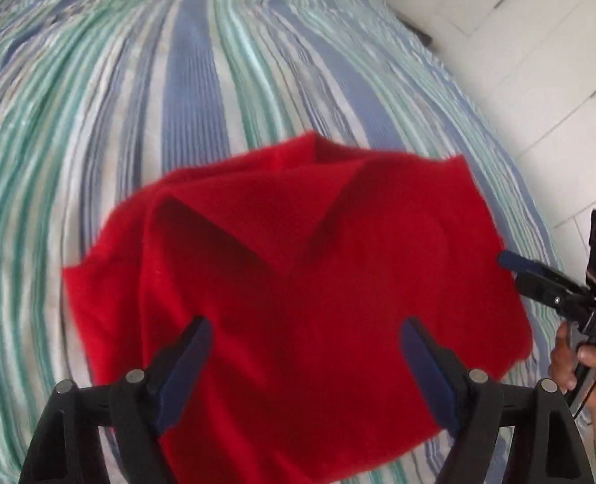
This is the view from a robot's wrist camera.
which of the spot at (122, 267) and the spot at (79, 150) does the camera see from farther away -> the spot at (79, 150)
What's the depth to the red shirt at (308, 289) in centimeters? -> about 14.9 cm
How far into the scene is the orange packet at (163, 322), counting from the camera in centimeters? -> No orange packet in view, so I can't say.
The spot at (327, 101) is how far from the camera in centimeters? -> about 26.2 cm
